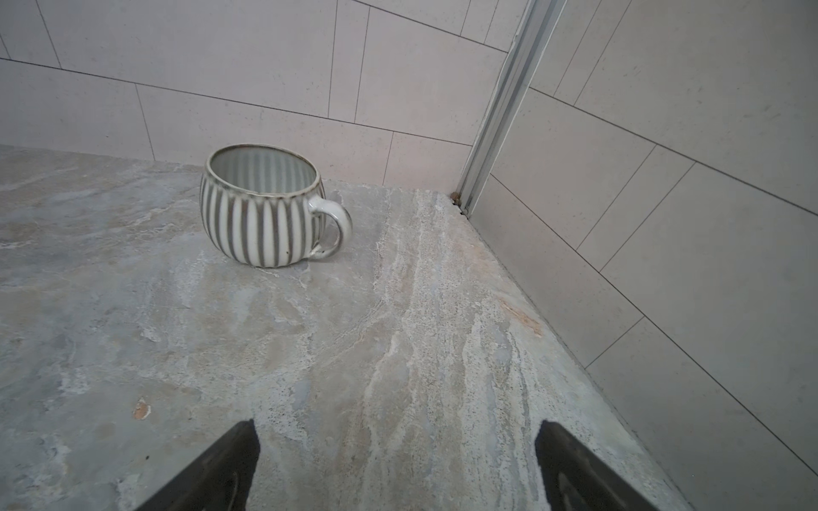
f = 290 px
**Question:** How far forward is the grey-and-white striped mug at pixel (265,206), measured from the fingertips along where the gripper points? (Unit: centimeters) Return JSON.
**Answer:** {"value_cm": 15.2}

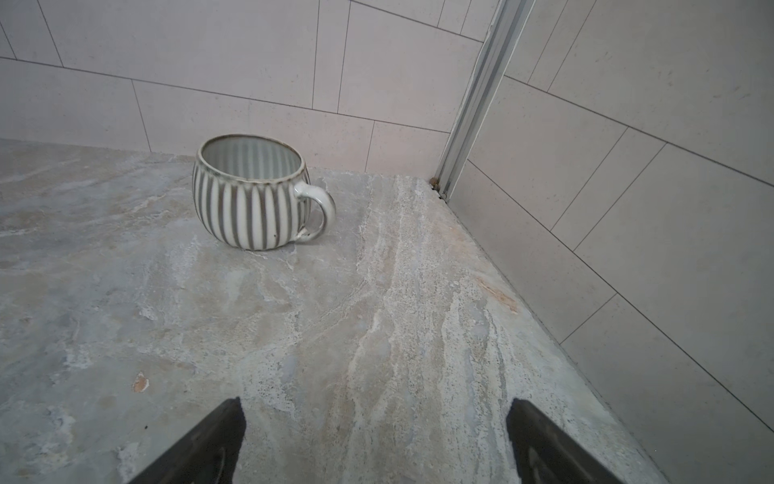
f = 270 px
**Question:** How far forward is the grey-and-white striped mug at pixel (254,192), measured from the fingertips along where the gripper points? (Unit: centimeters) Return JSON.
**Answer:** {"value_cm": 15.4}

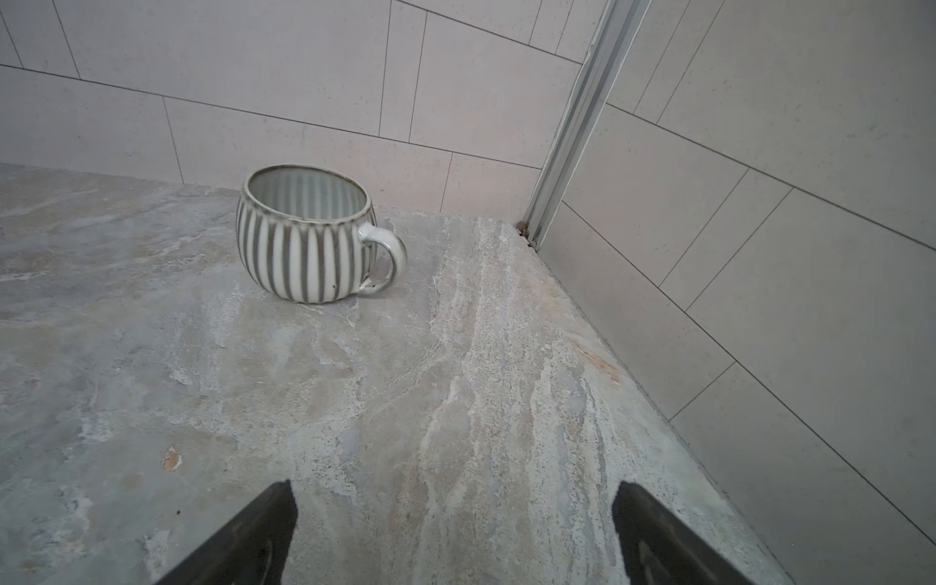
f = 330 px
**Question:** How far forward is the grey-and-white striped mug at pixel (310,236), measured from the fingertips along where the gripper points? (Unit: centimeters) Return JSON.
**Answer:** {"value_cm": 15.7}

